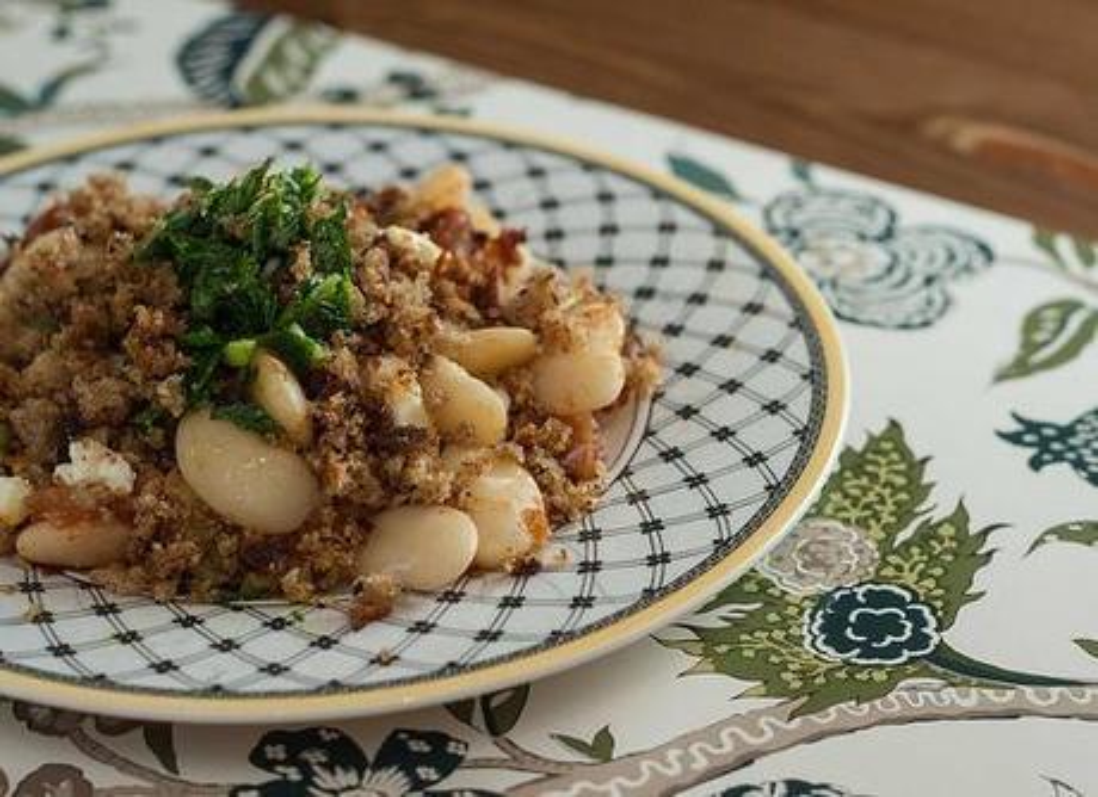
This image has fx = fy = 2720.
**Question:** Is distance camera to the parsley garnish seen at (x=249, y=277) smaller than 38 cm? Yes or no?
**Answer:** No

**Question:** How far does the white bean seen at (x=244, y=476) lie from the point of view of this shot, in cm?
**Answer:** About 50.5 cm

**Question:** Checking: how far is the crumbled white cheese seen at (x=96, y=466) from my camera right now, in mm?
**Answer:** About 512 mm

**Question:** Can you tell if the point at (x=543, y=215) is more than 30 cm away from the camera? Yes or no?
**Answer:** Yes

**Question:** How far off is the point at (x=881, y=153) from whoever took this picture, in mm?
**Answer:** About 729 mm

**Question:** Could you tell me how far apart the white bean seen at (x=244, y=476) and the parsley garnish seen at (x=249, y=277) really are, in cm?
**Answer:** About 4.1 cm

